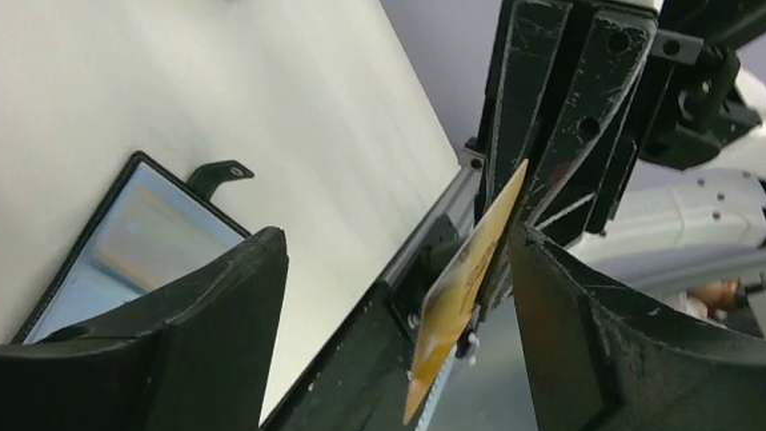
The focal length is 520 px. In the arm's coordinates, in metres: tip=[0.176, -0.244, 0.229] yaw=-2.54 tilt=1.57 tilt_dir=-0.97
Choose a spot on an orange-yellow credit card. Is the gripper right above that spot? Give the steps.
Orange-yellow credit card: pixel (449, 299)
Spot straight below the gripper: (45, 379)
Offset right in the picture ≈ 0.035 m
Offset up in the picture ≈ -0.004 m
Picture right, in the arm's axes = (cos(yaw), sin(yaw)) = (cos(-2.54), sin(-2.54)) = (-0.824, -0.566)
Picture up, in the arm's axes = (-sin(yaw), cos(yaw)) = (0.566, -0.824)
Move = offset right × picture right + offset up × picture up = 0.035 × (-0.824, -0.566) + (-0.004) × (0.566, -0.824) = (-0.031, -0.017) m
New position = tip + move = (0.176, -0.244) + (-0.031, -0.017) = (0.145, -0.261) m
Distance to move = √((-0.031)² + (-0.017)²) = 0.035 m
Lined up (within 0.02 m)? 0.035 ≥ 0.02, so no
